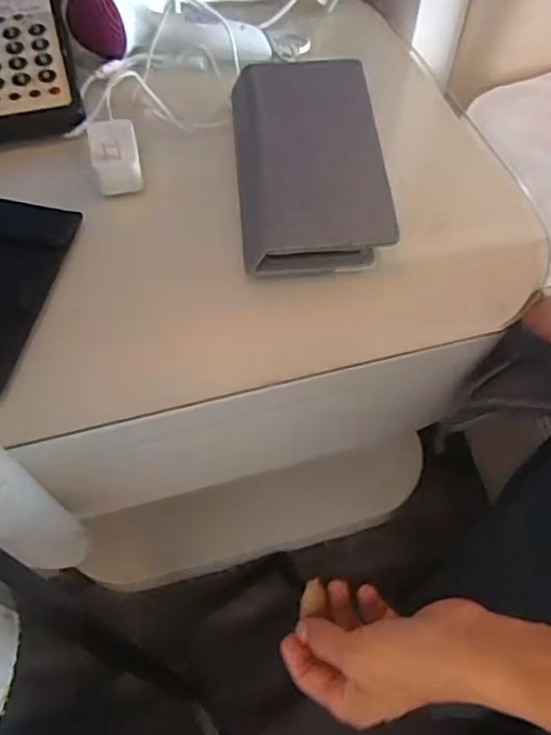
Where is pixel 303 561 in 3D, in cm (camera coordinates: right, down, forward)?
(4.8, 32.9, 98.2)

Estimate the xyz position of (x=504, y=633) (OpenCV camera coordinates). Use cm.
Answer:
(12.9, 15.2, 32.5)

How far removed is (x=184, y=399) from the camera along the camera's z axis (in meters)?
0.509

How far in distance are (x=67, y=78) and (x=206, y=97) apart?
143 millimetres

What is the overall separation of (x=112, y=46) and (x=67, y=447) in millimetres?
443

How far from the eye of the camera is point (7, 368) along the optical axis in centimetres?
51.5

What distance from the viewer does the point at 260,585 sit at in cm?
96.3

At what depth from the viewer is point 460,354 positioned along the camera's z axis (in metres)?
0.553

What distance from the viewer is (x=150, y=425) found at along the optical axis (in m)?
0.500

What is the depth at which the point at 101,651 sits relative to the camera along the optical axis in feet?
2.905

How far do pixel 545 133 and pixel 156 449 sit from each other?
0.575 meters

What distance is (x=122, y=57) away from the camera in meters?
0.697

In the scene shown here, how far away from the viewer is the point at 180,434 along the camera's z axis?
1.758 feet

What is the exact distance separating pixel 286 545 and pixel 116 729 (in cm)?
36.6

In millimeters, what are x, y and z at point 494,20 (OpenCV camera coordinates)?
(277, -421, 800)

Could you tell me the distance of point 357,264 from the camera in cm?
56.1
